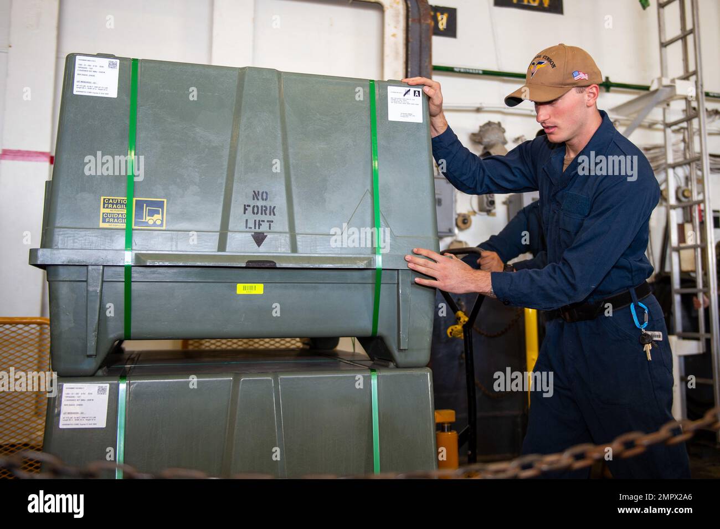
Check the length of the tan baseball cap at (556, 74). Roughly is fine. 24 cm.
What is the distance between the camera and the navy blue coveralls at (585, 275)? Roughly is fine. 188 cm.
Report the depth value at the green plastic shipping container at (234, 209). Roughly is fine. 173 cm.
